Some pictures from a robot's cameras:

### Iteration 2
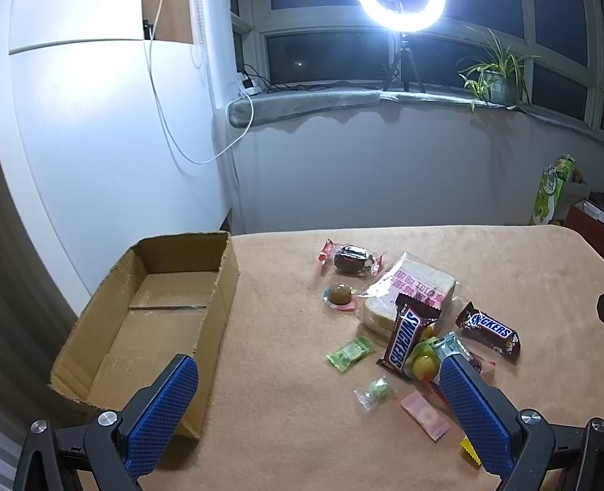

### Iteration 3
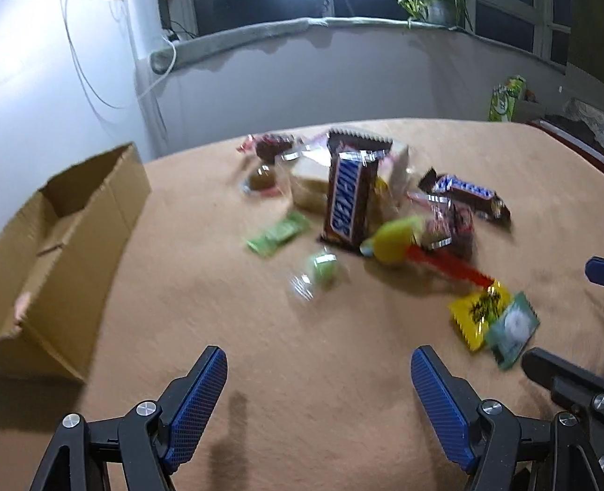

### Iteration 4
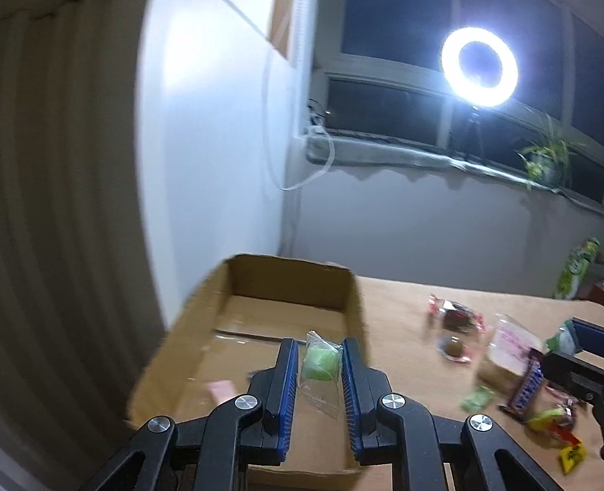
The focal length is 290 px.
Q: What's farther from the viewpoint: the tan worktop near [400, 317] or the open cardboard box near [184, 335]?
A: The tan worktop
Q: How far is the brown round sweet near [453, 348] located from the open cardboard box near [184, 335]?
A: Around 0.302 meters
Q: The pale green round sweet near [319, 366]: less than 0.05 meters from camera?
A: No
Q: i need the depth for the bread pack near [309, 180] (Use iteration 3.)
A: Around 0.211 meters
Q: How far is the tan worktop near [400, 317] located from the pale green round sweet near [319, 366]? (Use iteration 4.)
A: Around 0.293 meters
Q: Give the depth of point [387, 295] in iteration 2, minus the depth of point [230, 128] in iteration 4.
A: -0.060 meters
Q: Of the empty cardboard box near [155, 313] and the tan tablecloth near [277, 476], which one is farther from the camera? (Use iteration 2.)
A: The empty cardboard box
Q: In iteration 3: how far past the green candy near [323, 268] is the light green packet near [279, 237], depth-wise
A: Around 0.036 meters
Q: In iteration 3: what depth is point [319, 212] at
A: Around 0.222 meters
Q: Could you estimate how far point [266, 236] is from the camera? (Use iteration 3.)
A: Around 0.202 meters
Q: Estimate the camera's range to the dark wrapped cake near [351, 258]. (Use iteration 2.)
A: Around 0.362 meters
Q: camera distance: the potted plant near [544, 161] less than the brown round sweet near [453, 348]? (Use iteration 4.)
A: No
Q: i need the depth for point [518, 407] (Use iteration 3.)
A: Around 0.092 meters
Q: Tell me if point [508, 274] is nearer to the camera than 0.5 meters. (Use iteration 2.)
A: Yes
